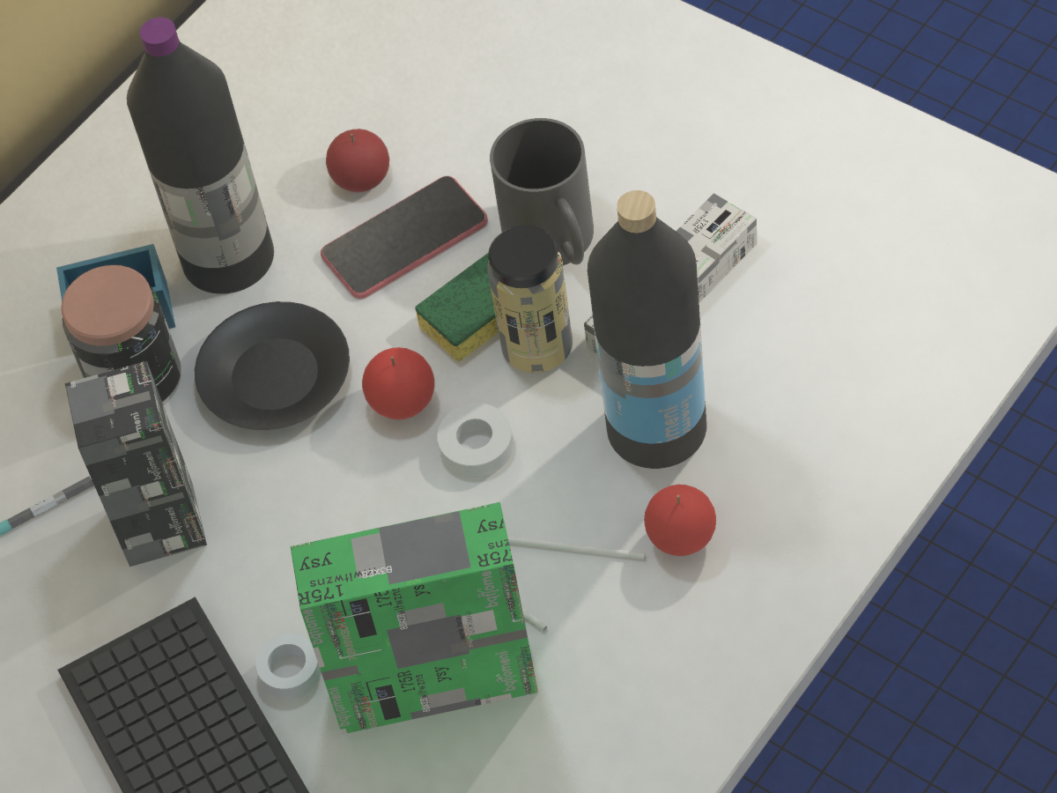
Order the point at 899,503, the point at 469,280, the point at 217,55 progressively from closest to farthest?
1. the point at 899,503
2. the point at 469,280
3. the point at 217,55

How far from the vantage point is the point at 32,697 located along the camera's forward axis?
84.38 inches

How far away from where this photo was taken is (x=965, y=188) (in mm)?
2356

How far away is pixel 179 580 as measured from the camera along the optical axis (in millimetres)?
2195

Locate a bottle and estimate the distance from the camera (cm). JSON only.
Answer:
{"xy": [648, 337], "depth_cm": 205.3}

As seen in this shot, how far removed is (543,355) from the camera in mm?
2256

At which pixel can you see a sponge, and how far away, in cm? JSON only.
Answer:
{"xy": [461, 312], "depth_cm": 229.2}

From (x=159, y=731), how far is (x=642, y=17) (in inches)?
34.52

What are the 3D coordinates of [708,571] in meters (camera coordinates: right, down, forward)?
(0.152, 0.148, 2.151)

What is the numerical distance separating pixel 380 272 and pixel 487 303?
120 millimetres

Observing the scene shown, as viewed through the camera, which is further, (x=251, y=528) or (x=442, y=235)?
(x=442, y=235)

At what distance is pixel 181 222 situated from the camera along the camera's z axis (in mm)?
2286

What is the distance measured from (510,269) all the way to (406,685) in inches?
14.64

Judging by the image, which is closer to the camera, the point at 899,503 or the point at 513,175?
the point at 899,503

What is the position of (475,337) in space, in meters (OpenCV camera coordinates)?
(-0.048, -0.053, 2.289)

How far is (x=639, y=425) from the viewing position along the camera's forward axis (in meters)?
2.161

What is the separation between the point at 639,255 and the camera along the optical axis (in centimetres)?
200.1

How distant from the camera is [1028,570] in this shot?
2896 mm

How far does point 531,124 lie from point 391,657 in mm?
552
